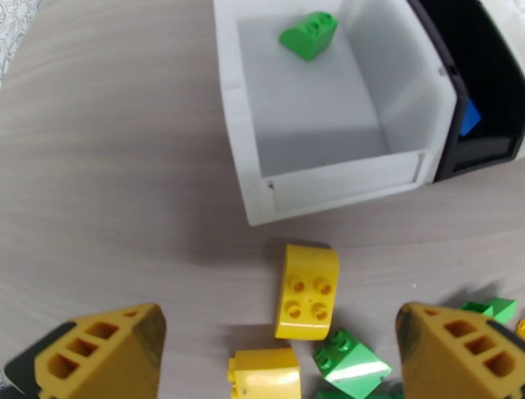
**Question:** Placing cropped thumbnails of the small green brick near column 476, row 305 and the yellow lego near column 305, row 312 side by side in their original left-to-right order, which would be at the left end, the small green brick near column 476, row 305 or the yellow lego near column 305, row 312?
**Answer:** The yellow lego.

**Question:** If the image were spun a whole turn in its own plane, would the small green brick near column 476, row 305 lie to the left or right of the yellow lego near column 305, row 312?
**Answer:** Right.

